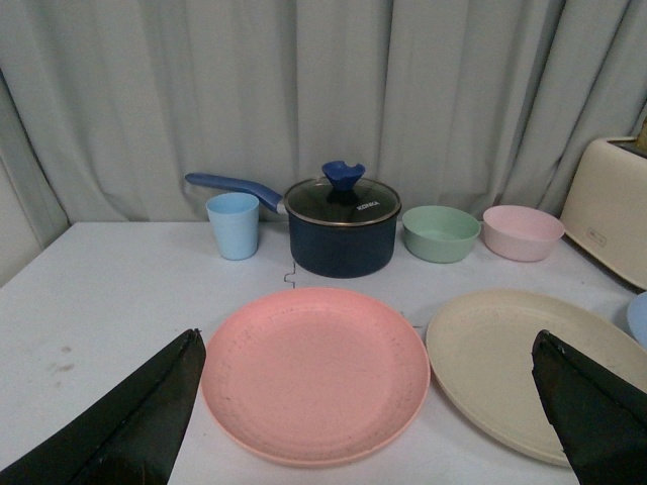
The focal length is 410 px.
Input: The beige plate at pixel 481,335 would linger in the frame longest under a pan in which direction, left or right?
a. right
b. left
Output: a
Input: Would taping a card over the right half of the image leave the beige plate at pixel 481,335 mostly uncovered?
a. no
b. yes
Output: a
